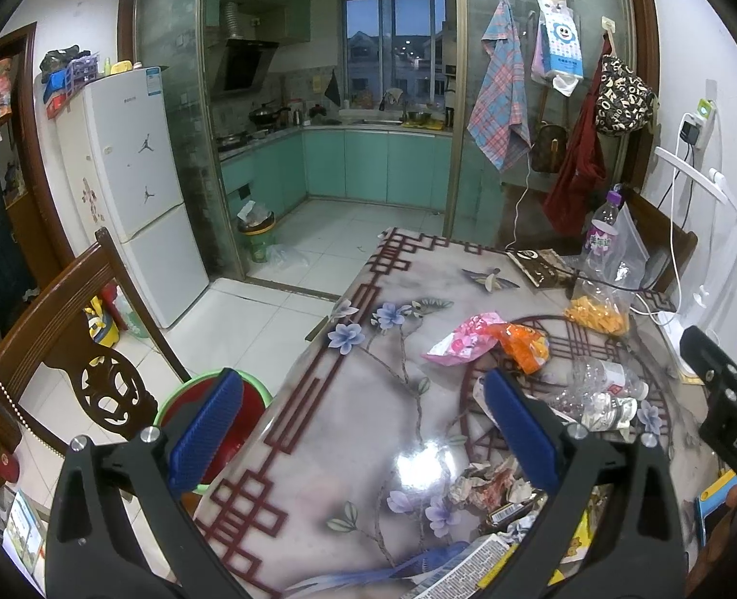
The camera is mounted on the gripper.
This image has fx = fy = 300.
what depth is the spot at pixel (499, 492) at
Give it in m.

From the lens, the spot at pixel (499, 492) is about 0.246 m away.

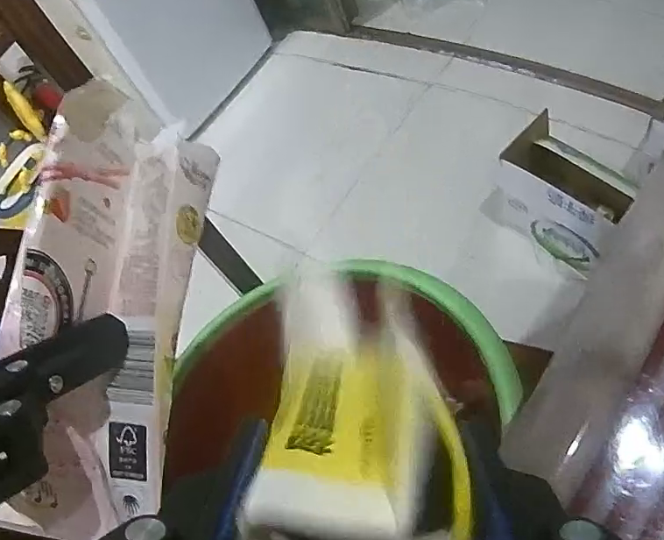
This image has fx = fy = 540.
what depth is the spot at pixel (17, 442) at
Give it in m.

From the lens, the spot at pixel (17, 442) is about 0.104 m away.

